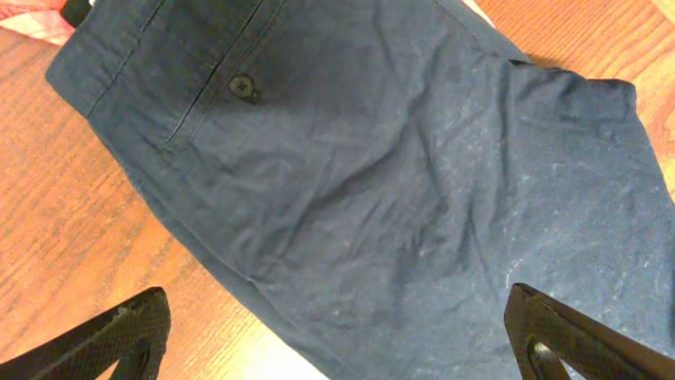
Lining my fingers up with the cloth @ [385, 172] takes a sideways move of four centimetres right.
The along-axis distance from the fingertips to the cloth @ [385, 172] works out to sixteen centimetres.
